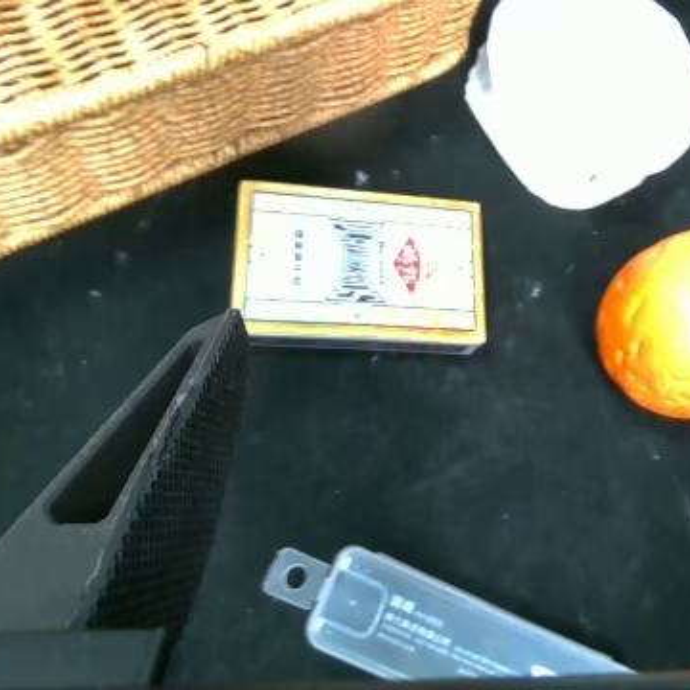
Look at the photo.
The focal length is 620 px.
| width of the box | 6.3 centimeters |
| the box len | 9.7 centimeters |
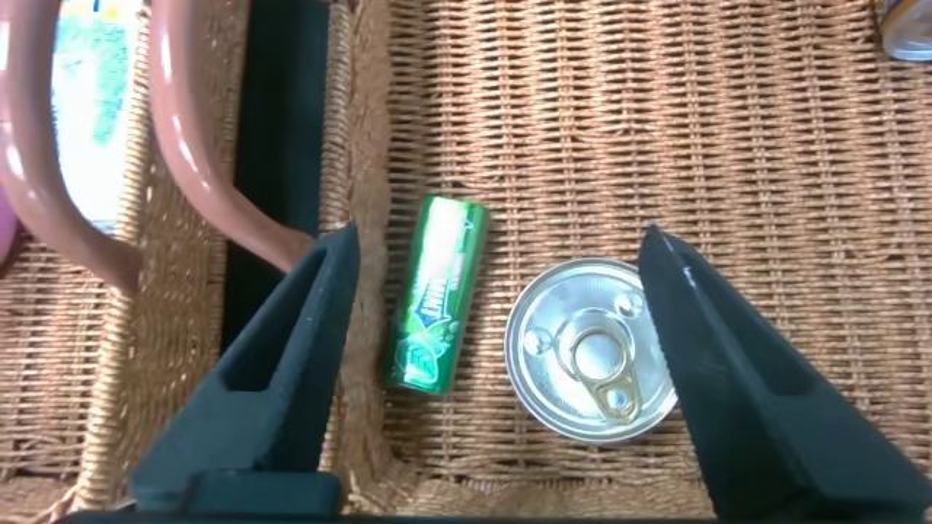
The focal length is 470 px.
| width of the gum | 2.9 centimeters |
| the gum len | 8.3 centimeters |
